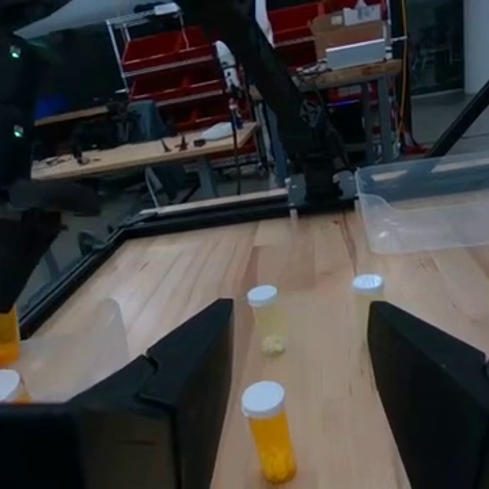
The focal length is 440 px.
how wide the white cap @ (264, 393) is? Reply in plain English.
Around 0.025 m, I'd say.
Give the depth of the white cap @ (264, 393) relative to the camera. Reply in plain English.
I'd say 0.269 m.
